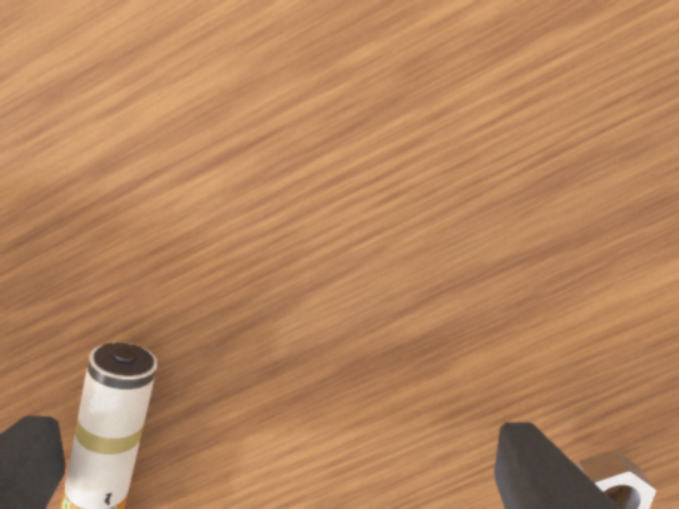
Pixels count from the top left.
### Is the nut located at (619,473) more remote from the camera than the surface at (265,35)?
Yes

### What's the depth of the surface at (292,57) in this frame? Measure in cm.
12.2 centimeters

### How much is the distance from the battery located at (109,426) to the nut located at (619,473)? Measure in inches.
4.6 inches

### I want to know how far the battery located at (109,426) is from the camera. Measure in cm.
13.4 centimeters

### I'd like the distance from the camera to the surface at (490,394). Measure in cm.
14.9 centimeters

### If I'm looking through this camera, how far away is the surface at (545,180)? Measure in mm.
131 millimeters

